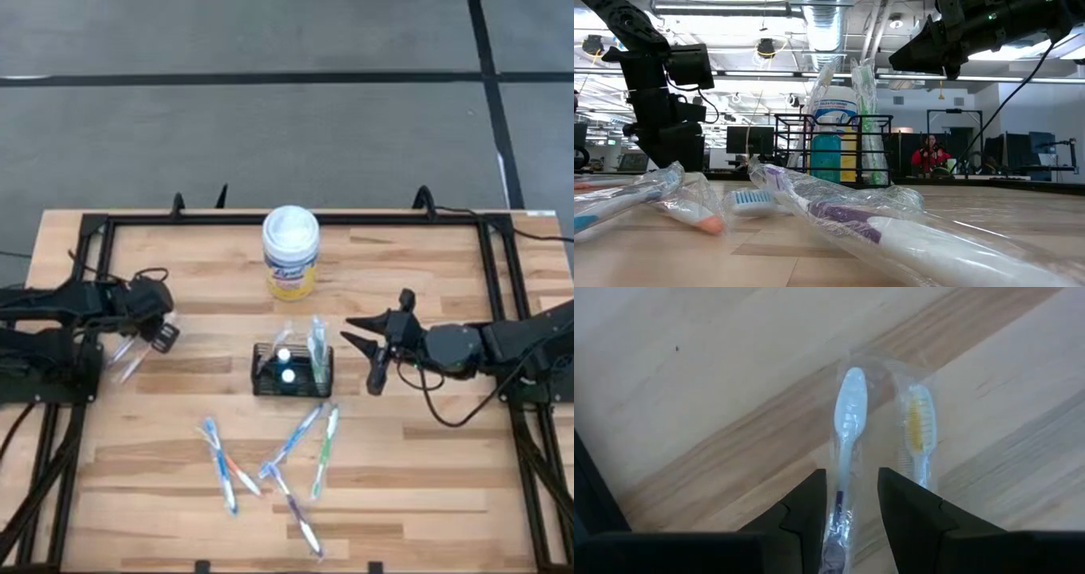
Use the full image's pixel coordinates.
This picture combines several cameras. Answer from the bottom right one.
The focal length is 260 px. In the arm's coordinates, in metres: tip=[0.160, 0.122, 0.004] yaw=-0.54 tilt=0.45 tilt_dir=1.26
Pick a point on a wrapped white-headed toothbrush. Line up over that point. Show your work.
Wrapped white-headed toothbrush: pixel (849, 416)
Where the gripper would land: (856, 474)
Offset right in the image ≈ -0.003 m
Offset up in the image ≈ 0.028 m
Image right, in the arm's axes = (cos(yaw), sin(yaw)) = (cos(-0.54), sin(-0.54)) = (0.858, -0.514)
Image up, in the arm's axes = (-sin(yaw), cos(yaw)) = (0.514, 0.858)
Move = offset right * image right + offset up * image up = -0.003 * (0.858, -0.514) + 0.028 * (0.514, 0.858) = (0.012, 0.026) m
Goal = tip + move = (0.160, 0.122) + (0.012, 0.026) = (0.172, 0.148) m
Length of the move = sqrt(0.012^2 + 0.026^2) = 0.029 m
Lined up already (within 0.02 m)? 0.029 >= 0.02, so no
